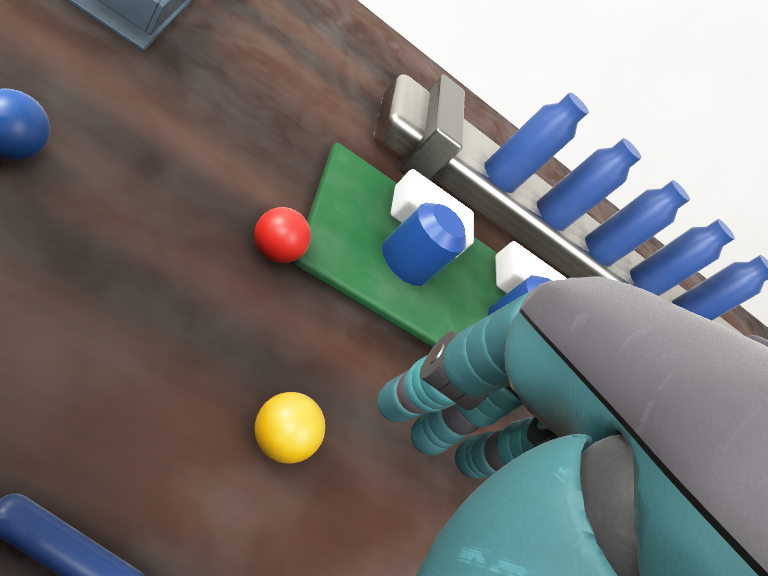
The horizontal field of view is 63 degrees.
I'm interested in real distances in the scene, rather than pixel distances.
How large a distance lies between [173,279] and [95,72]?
0.13 metres

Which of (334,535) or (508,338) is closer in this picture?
(508,338)

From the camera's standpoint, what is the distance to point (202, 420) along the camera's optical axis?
0.24m

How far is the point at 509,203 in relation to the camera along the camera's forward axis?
46.9cm

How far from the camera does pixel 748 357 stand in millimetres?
77

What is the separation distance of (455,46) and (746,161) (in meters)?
0.50

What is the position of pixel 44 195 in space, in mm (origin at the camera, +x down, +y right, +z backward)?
(-38, -140, -258)

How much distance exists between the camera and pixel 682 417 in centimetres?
7.1

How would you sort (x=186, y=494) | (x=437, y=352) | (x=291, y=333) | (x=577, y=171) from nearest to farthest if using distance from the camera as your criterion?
(x=437, y=352) → (x=186, y=494) → (x=291, y=333) → (x=577, y=171)

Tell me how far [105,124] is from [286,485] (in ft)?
0.63

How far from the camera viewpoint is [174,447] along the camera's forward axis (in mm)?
231

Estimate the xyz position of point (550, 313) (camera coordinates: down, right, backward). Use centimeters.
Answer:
(0.5, 3.1, -11.4)

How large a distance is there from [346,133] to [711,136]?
76.3 centimetres

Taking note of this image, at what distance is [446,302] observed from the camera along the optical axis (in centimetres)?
37.8

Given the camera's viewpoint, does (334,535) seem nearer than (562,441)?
No

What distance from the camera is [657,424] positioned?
0.242 ft

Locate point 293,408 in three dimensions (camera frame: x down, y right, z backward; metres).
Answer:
(0.046, -0.035, -0.241)

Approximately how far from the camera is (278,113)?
39.8cm

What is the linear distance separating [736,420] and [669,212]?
0.44 m

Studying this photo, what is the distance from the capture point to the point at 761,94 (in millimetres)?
915

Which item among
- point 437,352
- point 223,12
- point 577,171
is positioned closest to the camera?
point 437,352

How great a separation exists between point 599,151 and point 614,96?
0.56 m

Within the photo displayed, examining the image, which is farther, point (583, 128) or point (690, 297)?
point (583, 128)
